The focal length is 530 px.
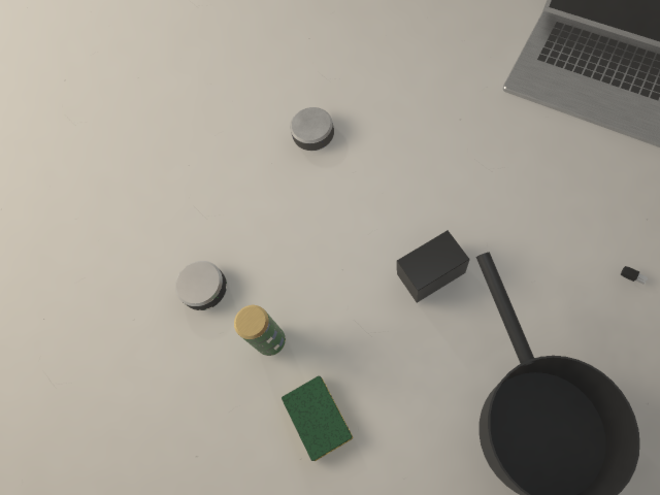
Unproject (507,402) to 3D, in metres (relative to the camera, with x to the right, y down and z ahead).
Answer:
(0.283, 0.247, 0.834)

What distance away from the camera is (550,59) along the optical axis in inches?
41.92

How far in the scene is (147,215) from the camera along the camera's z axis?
3.457 ft

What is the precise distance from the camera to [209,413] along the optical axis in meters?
0.892

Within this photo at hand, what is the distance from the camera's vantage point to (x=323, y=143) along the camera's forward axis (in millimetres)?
1048

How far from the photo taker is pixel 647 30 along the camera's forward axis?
1.041 metres

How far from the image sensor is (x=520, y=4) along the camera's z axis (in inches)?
45.08

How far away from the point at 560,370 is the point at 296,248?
49.4 centimetres

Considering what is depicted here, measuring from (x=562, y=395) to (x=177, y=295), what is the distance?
66.3 centimetres

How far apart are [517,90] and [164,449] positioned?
0.925 meters

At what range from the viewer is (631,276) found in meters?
0.875

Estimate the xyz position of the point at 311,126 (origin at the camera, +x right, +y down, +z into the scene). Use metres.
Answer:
(-0.035, -0.237, 1.045)

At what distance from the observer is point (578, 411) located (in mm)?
815

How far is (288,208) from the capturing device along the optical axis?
3.350 feet

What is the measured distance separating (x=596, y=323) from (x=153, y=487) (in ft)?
2.520

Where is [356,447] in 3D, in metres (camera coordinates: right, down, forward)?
(0.042, 0.316, 0.842)

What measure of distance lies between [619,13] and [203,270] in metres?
0.964

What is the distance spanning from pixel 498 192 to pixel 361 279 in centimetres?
30.7
